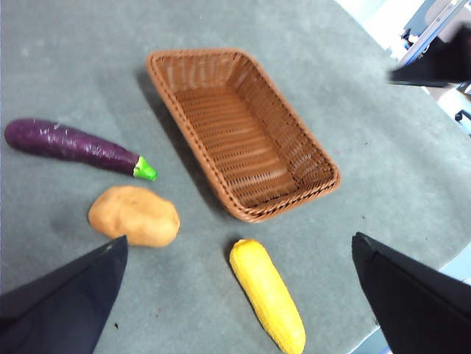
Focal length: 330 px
Which direction, left or right as seen in the image, should the yellow corn cob at [257, 274] be nudged to get it closer to the potato at [133, 212]?
Options: right | left
Answer: left
Would it be a mistake to describe the eggplant at [37, 136] as being to the left of the potato at [133, 212] in this photo?
Options: no | yes
Answer: no
If the arm carries something sideways from the yellow corn cob at [257, 274] to the eggplant at [37, 136], which direction does it move across the picture, right or left?
Options: left | right
Answer: left
